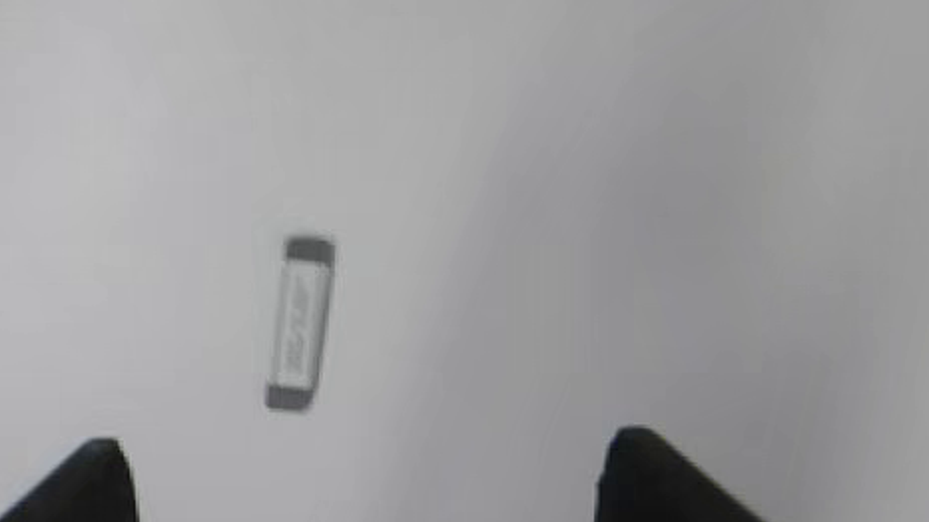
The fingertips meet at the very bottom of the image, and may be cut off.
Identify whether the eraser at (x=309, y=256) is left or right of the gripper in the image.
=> Left
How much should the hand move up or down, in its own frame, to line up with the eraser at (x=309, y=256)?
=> Down 4.9 cm
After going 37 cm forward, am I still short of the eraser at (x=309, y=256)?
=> No
